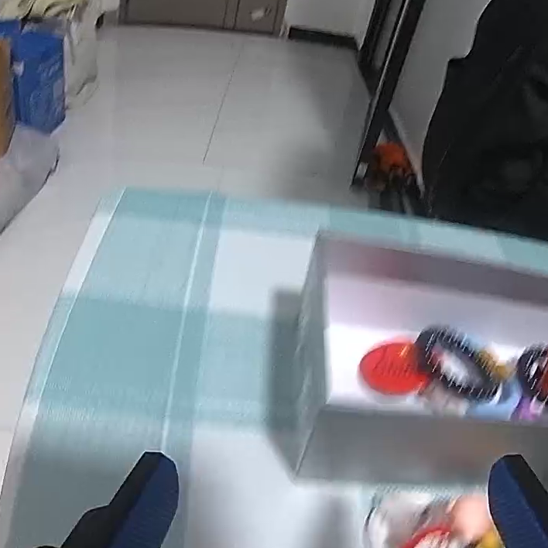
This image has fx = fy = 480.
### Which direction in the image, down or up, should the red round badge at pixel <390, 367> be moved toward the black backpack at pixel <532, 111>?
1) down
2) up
2)

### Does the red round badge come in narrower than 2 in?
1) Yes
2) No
1)

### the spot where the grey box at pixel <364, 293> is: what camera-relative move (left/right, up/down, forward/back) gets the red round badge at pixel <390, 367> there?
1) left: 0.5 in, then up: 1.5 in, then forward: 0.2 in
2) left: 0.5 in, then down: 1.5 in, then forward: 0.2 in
1)

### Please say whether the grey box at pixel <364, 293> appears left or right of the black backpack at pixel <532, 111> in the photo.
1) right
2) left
2)

